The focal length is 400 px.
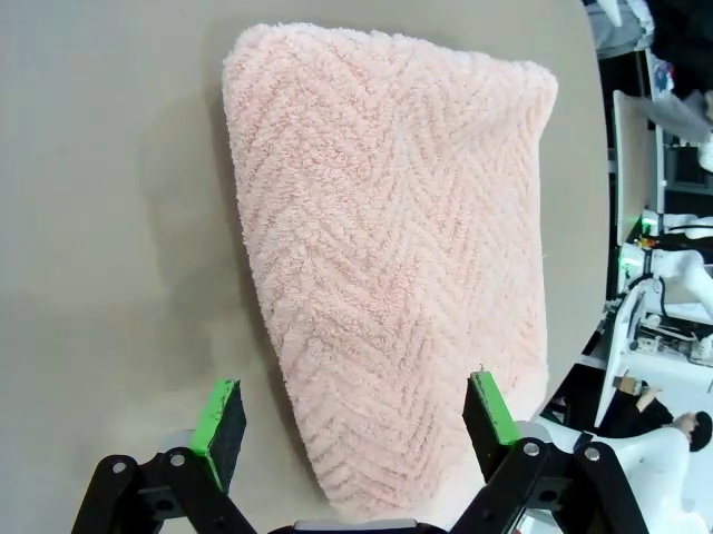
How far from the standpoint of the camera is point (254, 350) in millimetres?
170

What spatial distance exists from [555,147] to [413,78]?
13.04 inches

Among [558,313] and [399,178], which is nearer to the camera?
[399,178]

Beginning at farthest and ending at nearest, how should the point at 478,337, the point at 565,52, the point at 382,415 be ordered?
1. the point at 565,52
2. the point at 478,337
3. the point at 382,415

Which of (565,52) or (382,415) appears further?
(565,52)

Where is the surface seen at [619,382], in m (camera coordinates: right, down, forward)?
(1.305, 0.535, 1.644)

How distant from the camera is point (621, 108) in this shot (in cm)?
116.5

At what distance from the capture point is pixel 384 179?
0.143 m

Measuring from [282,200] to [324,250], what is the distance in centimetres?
2.3

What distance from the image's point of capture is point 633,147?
4.426 ft

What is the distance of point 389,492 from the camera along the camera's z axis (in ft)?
0.554

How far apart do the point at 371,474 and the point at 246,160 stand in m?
0.139

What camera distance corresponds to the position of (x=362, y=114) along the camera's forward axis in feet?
0.431

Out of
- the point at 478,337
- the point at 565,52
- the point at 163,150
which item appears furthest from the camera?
the point at 565,52

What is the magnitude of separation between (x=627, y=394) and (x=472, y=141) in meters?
2.051

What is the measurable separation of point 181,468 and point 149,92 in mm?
124

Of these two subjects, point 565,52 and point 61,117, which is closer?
point 61,117

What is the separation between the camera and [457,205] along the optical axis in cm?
17.5

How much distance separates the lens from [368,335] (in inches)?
5.97

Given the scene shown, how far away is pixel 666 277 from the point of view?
4.226 ft

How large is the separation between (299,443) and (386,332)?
0.086 metres

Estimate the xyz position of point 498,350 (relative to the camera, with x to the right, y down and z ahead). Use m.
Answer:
(0.082, 0.044, 0.218)

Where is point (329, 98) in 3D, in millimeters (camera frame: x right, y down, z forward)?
(-9, -58, 124)
